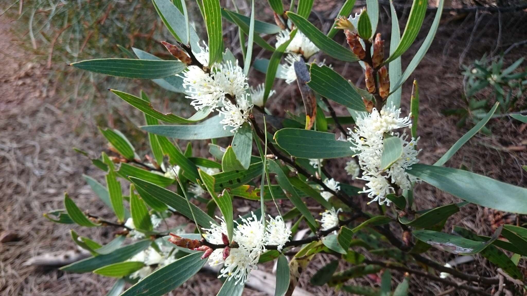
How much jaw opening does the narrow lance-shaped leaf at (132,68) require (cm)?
0.9

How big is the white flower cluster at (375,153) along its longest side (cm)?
4.9

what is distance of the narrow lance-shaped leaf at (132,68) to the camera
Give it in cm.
19.1

